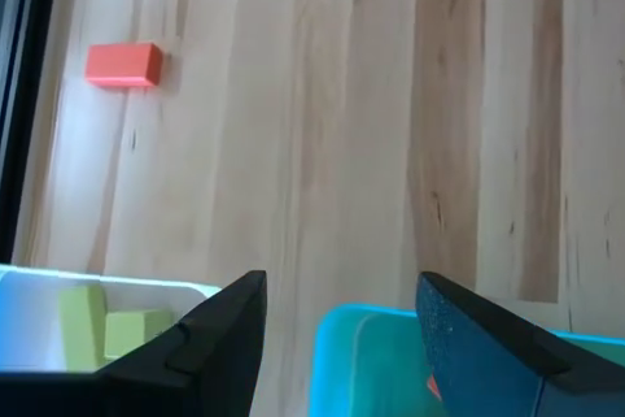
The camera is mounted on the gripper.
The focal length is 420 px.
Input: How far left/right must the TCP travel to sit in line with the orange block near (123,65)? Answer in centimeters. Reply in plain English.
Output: Measured left/right from the fingertips, the orange block near (123,65) sits 15.7 centimeters to the left.
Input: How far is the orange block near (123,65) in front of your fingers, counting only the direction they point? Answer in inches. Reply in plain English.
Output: The orange block near (123,65) lies ahead of the gripper tips, along the gripper axis, by 9.9 inches.
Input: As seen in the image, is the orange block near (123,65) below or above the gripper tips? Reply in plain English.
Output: The orange block near (123,65) appears above the gripper tips in the image.
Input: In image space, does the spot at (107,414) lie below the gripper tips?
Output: Yes.
